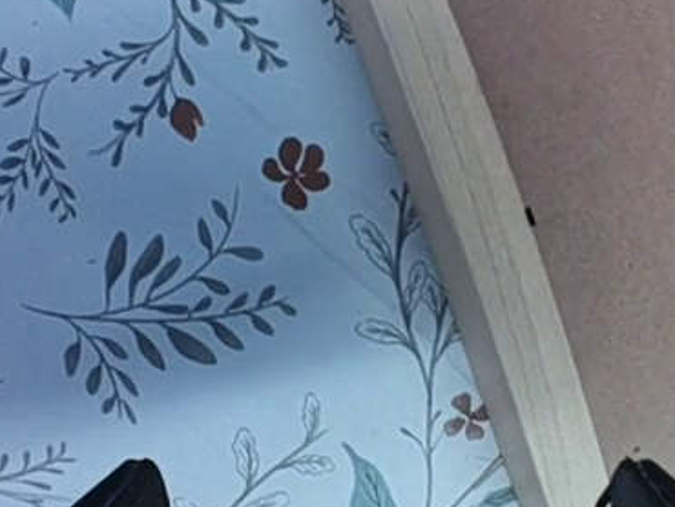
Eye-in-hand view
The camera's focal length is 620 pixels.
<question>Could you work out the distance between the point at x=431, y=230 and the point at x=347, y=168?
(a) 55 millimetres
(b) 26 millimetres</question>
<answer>b</answer>
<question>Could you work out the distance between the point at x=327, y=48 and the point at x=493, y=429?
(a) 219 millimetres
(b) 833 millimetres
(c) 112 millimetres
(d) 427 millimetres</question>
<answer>c</answer>
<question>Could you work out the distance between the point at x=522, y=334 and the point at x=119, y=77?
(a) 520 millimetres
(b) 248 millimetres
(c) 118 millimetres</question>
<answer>c</answer>
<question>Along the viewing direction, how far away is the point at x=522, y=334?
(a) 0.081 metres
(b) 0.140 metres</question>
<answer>b</answer>
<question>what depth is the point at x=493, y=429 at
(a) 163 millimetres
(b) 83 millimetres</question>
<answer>a</answer>
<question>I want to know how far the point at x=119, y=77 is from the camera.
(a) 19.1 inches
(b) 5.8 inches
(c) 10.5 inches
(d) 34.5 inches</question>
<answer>b</answer>
